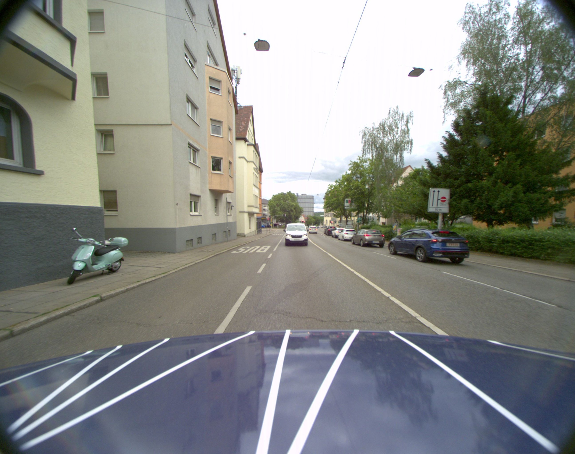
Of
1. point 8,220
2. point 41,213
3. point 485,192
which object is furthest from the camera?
point 485,192

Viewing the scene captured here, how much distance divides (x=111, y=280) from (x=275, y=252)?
7903 millimetres

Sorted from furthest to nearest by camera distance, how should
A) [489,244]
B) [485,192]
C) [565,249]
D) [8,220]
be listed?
[485,192]
[489,244]
[565,249]
[8,220]

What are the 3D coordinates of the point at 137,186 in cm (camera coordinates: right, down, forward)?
(-809, -231, 1083)

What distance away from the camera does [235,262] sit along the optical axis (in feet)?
31.2

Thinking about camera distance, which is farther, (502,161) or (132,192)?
(502,161)

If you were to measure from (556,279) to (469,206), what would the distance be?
7.05m

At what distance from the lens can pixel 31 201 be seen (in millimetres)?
5022

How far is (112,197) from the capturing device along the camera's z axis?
11.0 m

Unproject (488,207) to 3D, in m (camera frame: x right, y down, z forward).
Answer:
(11.91, -1.30, 12.04)

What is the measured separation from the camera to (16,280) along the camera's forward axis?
15.3 feet

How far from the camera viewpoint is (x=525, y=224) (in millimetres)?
11134

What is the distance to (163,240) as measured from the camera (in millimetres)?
11026

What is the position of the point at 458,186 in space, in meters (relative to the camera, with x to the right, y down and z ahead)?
(10.87, -2.71, 12.89)

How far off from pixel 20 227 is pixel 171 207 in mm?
6227

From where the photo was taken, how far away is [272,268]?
26.0 ft

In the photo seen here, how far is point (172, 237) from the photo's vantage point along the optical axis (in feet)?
36.1

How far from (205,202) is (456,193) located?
18.3 metres

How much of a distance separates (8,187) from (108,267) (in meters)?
2.71

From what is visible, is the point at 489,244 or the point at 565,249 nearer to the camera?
the point at 565,249

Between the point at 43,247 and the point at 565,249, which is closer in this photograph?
the point at 43,247

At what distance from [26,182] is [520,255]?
17703mm

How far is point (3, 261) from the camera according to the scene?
4.48 m
